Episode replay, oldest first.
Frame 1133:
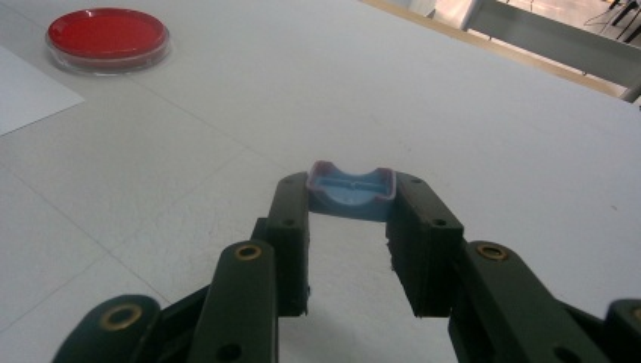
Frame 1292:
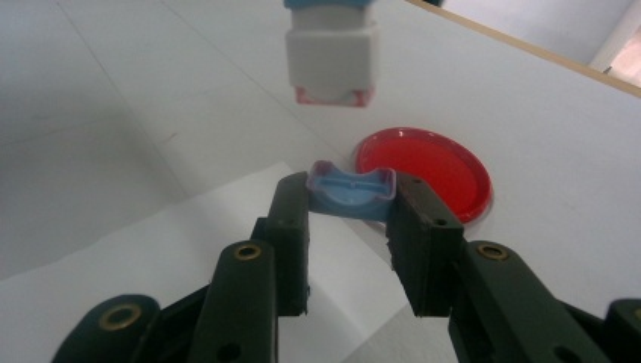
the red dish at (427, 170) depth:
19 cm
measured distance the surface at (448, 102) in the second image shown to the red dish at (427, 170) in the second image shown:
11 cm
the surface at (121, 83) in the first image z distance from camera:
22 cm
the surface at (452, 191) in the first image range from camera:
20 cm
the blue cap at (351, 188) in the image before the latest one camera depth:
8 cm
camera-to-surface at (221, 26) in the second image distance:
33 cm
